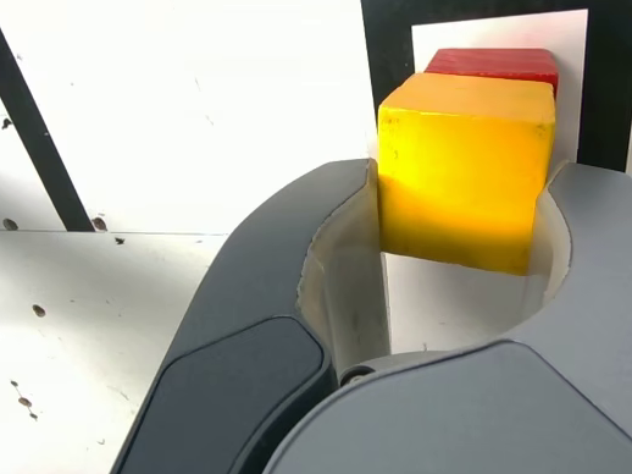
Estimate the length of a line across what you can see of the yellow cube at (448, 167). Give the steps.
True span ≈ 3.8 cm
Opposite edges: (378, 159), (544, 180)
Span in the image = √((544 - 378)² + (180 - 159)²) = 167 px
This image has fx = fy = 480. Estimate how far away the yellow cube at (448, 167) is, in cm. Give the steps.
Distance = focal length · true span / span in the image = 480 · 3.8 / 167 = 10.9 cm
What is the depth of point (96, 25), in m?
0.205
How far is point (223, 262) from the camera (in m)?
0.089
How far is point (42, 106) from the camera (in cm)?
23.2
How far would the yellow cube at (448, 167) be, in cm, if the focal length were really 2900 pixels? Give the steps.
Distance = focal length · true span / span in the image = 2900 · 3.8 / 167 = 66.0 cm
